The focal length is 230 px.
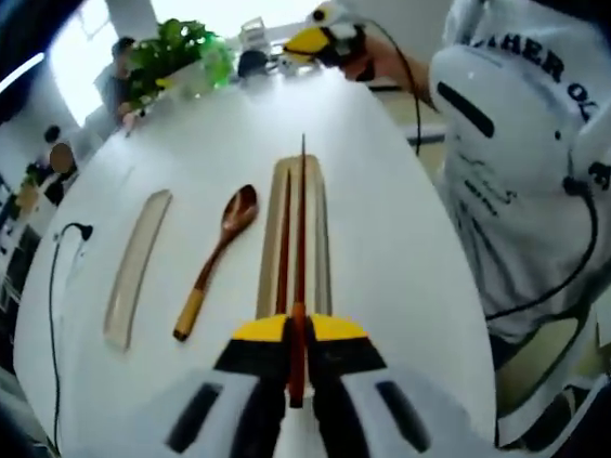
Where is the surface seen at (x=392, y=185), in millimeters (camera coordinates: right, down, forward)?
(97, -47, 235)

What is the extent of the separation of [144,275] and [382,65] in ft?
1.560

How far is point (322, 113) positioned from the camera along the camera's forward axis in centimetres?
36.3

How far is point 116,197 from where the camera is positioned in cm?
36.2

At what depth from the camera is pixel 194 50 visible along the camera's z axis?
0.582 metres

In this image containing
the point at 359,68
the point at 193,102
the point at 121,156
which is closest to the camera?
the point at 359,68

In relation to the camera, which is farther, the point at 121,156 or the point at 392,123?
the point at 121,156

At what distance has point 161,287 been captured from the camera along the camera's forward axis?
0.211 meters

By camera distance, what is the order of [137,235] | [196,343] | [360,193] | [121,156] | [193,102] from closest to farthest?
[196,343]
[360,193]
[137,235]
[121,156]
[193,102]

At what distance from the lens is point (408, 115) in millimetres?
1526

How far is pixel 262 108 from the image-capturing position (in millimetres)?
429

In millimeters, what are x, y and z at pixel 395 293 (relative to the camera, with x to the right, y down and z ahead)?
(73, 53, 168)

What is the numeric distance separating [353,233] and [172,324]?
201 mm

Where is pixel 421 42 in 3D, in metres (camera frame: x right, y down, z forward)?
(1.186, -1.824, 1.446)

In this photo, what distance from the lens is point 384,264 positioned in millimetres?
185

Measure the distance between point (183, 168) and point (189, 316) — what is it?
27.4 centimetres

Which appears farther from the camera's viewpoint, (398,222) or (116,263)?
(116,263)

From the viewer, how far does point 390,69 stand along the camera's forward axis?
0.298 meters

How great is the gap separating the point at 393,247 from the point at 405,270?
0.024 metres

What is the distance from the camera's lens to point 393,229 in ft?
0.668

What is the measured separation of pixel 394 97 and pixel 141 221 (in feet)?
7.200

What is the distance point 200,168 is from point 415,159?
321 mm

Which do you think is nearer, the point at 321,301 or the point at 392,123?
the point at 321,301
